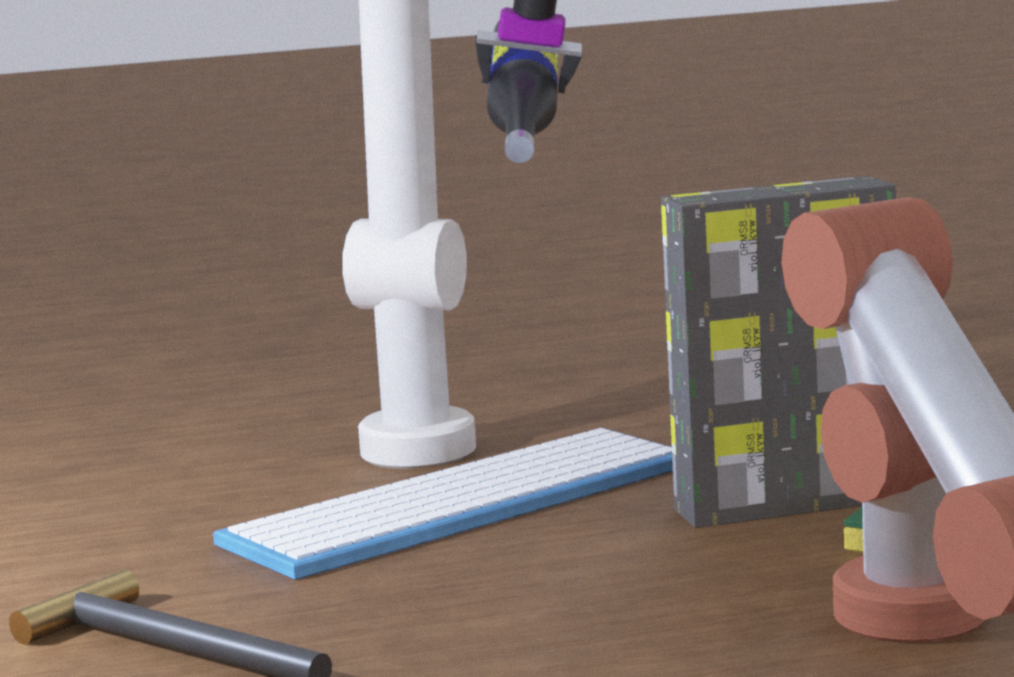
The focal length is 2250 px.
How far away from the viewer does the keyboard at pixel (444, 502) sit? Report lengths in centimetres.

197 centimetres

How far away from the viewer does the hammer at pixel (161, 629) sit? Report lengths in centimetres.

169 centimetres

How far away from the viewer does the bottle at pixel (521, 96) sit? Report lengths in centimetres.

238 centimetres

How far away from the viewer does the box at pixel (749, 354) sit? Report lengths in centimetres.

189 centimetres

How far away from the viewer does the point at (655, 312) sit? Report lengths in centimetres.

273 centimetres

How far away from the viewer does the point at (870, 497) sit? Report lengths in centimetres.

161 centimetres

